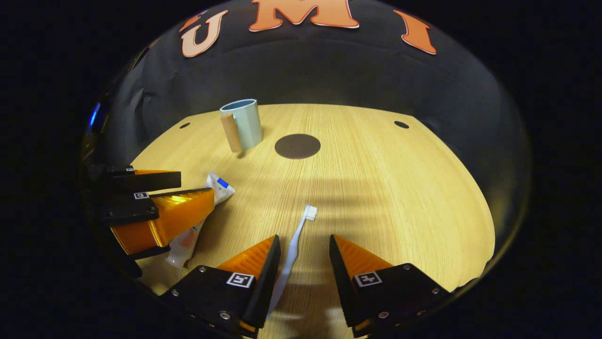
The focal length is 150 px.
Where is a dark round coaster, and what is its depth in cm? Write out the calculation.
Location: (297, 146)
Edges: (274, 146), (320, 146)
Size in the image = 320 - 274 = 46 px
Actual size: about 8.6 cm
Depth = focal length * actual size / size in the image = 150 * 8.6 / 46 = 28.0 cm
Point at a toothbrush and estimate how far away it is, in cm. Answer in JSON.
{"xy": [310, 212], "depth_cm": 17.4}
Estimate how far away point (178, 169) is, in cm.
25.0
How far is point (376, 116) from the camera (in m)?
0.404
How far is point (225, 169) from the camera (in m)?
0.241
